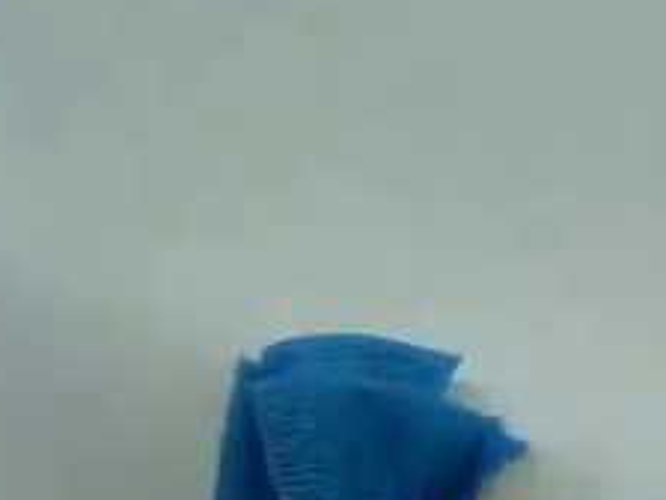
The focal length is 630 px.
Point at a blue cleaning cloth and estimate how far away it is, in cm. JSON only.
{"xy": [355, 456], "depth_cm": 10.4}
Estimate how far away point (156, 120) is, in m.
0.190
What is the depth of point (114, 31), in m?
0.211
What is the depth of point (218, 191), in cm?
17.4
